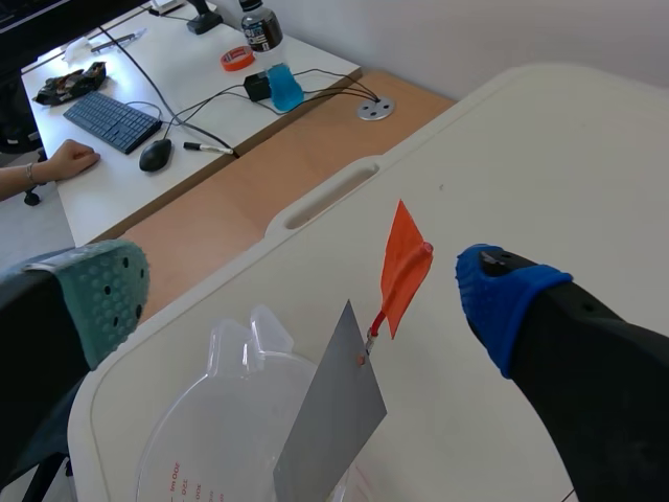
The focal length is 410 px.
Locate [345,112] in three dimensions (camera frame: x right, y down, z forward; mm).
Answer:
(8, -274, 824)

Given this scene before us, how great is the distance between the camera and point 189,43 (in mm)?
1234

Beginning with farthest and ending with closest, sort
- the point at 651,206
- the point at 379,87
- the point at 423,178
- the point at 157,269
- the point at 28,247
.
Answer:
1. the point at 28,247
2. the point at 379,87
3. the point at 157,269
4. the point at 423,178
5. the point at 651,206

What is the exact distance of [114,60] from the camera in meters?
1.296

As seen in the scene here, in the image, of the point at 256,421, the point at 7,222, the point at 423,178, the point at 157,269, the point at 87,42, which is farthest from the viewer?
the point at 7,222

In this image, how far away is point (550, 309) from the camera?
8.3cm

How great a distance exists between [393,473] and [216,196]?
2.089ft

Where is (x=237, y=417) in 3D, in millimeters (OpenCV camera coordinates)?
(-51, 84, 202)

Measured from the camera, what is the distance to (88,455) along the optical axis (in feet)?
0.890

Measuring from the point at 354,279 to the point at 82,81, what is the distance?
1259 millimetres

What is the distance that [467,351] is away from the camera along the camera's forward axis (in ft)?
0.828

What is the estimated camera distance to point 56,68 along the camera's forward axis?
4.461 feet

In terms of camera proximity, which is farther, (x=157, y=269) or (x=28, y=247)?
(x=28, y=247)

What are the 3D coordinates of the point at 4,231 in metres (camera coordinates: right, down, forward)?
(-1.787, -0.090, 2.142)

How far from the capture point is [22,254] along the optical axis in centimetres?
196.8

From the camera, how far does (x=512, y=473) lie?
0.208 meters

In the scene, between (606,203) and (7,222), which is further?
(7,222)

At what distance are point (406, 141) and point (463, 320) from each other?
0.189 metres

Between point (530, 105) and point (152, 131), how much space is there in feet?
2.785

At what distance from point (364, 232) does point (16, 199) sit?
2.766 meters

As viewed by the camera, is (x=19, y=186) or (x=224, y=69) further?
(x=224, y=69)

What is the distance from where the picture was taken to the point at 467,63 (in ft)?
2.232

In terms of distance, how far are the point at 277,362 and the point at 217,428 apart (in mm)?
47
